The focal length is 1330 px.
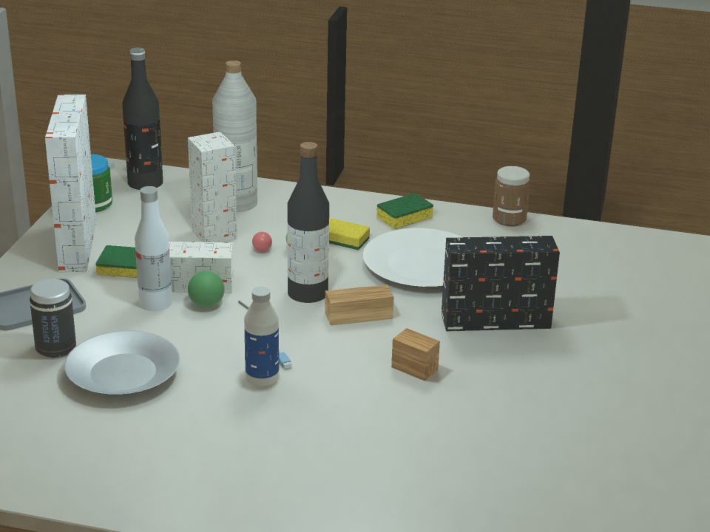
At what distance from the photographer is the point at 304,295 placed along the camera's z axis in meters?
2.439

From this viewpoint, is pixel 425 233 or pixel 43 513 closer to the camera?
pixel 43 513

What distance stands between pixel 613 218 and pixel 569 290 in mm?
2269

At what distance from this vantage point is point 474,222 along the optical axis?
8.995 ft

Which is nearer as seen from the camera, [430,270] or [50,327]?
[50,327]

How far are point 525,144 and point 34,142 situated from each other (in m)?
1.921

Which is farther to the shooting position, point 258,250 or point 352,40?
point 352,40

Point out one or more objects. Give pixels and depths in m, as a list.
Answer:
- bottle [261, 340]: 2.167 m
- jar [511, 196]: 2.688 m

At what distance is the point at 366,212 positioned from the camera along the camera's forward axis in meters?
2.768

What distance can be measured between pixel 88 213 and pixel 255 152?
14.66 inches

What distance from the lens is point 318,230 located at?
2.378m

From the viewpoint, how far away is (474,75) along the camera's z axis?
19.270 ft

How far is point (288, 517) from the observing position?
1.926 metres

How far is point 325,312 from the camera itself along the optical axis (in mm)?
2411

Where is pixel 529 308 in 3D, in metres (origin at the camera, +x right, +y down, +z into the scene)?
(0.311, 0.076, 2.363)

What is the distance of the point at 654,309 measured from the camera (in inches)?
96.69

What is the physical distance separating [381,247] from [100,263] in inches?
21.42

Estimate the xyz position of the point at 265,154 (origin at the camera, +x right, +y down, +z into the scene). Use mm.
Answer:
(-343, -432, 5112)
